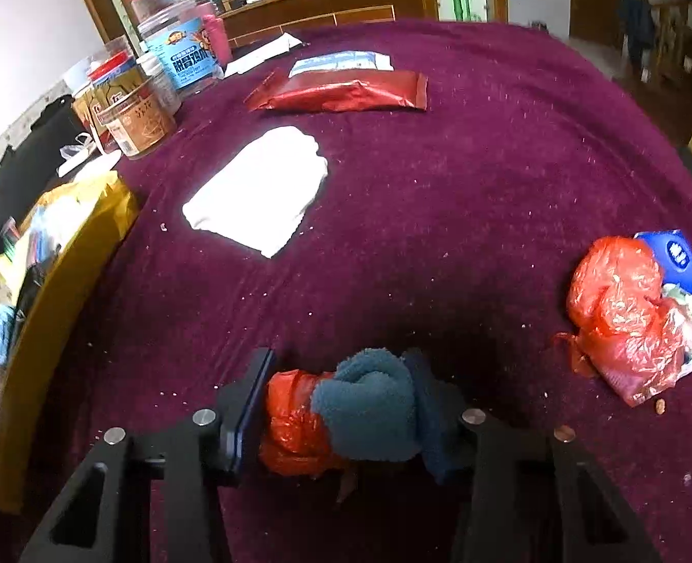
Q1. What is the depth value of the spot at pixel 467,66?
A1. Roughly 29.3 centimeters from the viewpoint.

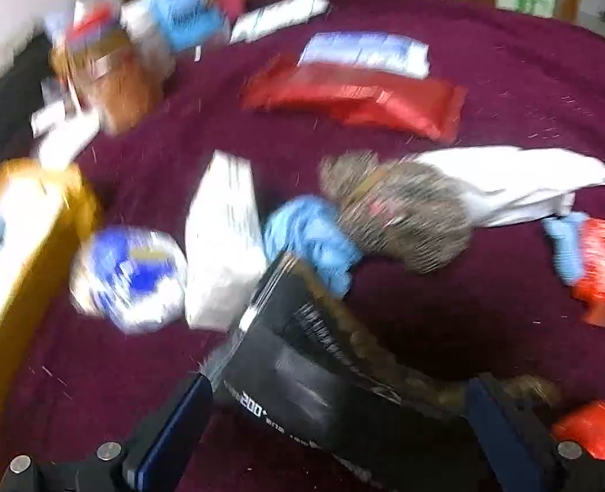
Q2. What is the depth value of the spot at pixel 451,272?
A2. Roughly 16.9 centimeters from the viewpoint.

